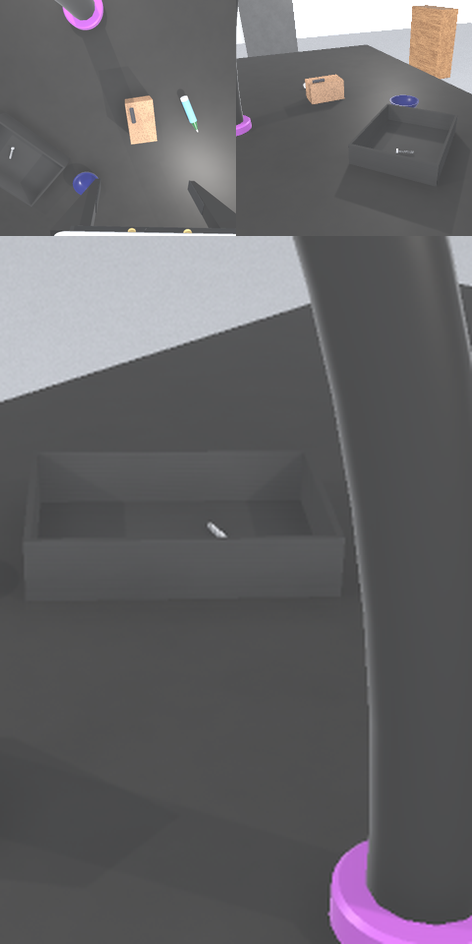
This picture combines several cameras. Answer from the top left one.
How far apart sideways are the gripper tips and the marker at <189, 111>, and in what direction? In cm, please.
15 centimetres to the right
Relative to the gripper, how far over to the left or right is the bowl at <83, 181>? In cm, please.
14 centimetres to the left
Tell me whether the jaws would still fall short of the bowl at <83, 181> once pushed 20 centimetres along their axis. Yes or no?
yes
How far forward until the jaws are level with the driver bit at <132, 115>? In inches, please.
9 inches
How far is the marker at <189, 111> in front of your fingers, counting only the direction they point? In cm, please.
28 centimetres
